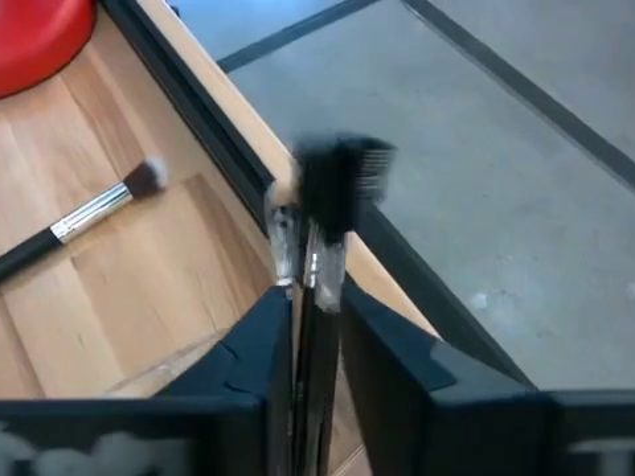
Image vertical correction to aim the jaws at the silver ferrule near (285,251) = up
the silver ferrule near (285,251) left/right from fingers (millimetres; positive means right) = -9
the brush near (315,251) vertical offset from gripper line, tool frame (millimetres; count down as positive) = -17
the brush near (315,251) L-R distance from jaws (millimetres; positive means right) = -2
the brush near (315,251) depth value (millimetres) = 100
